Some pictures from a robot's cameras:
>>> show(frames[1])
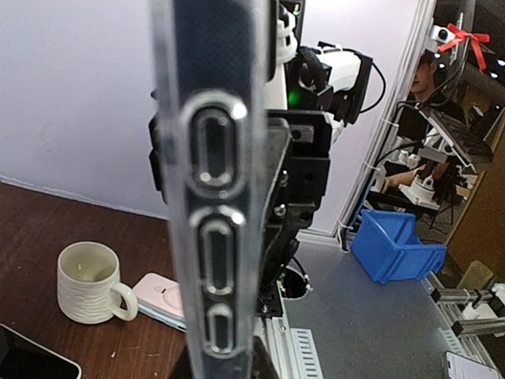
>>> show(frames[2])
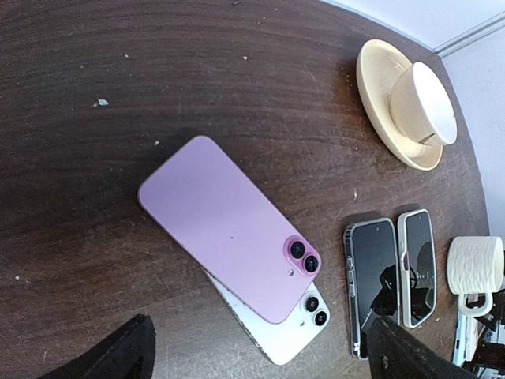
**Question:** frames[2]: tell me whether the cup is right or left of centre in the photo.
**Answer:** right

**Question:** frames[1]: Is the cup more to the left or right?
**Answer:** left

